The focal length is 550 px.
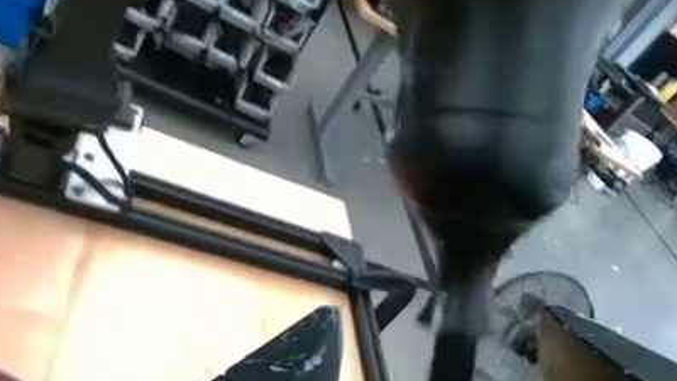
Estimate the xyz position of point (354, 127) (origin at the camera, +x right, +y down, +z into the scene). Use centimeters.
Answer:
(9.6, -34.7, 312.5)

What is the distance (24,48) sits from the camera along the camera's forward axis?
0.463m

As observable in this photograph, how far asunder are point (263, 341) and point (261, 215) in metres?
0.171

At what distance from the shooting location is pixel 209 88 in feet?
7.424

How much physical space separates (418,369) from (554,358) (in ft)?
6.435

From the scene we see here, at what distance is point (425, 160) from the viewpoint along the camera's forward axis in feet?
0.219

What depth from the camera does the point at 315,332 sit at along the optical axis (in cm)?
9.0

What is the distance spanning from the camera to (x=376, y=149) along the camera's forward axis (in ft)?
10.066

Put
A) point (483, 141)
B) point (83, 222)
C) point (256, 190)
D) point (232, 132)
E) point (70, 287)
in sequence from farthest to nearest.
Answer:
1. point (232, 132)
2. point (256, 190)
3. point (83, 222)
4. point (70, 287)
5. point (483, 141)

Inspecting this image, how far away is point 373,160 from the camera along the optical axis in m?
2.954

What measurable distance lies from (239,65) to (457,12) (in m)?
2.192

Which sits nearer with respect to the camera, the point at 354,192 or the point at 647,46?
the point at 354,192

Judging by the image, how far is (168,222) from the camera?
0.587m

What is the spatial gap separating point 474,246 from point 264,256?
576 millimetres

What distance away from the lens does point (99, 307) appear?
1.608 feet

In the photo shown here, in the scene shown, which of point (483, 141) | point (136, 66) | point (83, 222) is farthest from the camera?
point (136, 66)

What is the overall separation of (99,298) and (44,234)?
81 millimetres

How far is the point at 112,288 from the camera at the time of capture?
51.1cm

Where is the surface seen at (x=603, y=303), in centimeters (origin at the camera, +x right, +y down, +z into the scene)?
(167.3, 71.3, 329.6)

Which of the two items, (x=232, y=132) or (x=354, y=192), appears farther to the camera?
(x=354, y=192)

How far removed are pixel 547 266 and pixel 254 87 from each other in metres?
2.067

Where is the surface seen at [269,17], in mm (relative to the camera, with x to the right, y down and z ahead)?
(-247, -632, 2103)

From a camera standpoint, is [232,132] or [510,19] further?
[232,132]
